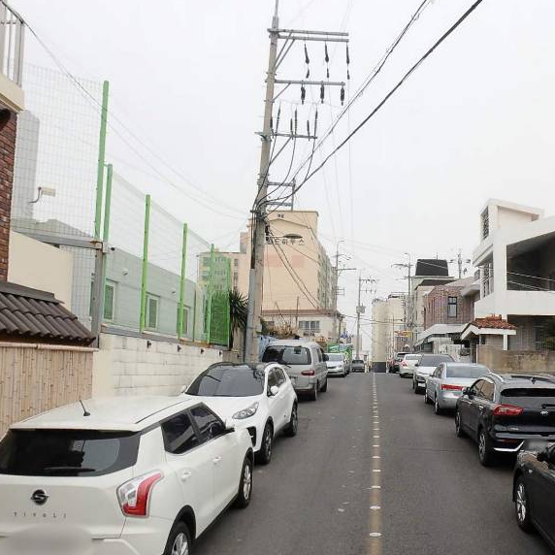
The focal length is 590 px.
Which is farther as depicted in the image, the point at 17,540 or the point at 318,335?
the point at 318,335

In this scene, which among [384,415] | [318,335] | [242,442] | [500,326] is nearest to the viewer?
[242,442]

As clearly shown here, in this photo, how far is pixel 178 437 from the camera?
5.56 metres

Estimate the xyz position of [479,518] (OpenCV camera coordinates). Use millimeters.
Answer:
(2403, 2869, 6494)

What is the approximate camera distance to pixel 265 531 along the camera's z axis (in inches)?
252

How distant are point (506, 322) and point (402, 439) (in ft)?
65.5

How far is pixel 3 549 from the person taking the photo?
14.9ft

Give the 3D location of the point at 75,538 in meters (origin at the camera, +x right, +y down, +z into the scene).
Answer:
(-1.39, 1.87, 4.42)

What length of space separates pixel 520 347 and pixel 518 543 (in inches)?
1134

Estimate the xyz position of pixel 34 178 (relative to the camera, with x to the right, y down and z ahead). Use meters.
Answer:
(-3.90, -1.60, 10.87)

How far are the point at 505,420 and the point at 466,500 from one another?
1.98 meters

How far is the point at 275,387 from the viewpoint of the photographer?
11.3 metres

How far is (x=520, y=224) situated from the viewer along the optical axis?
36.7m

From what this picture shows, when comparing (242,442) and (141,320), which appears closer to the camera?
(242,442)

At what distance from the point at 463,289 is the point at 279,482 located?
4583cm

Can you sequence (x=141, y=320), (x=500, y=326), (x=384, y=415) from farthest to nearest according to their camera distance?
(x=500, y=326)
(x=384, y=415)
(x=141, y=320)

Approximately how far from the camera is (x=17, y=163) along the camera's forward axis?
34.8ft

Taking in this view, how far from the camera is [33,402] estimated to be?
740 centimetres

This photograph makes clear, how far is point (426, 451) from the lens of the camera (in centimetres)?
1058

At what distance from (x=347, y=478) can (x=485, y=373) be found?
557 cm

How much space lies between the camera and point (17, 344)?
23.5 ft

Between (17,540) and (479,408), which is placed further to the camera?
(479,408)

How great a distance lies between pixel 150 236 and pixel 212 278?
17.4 ft
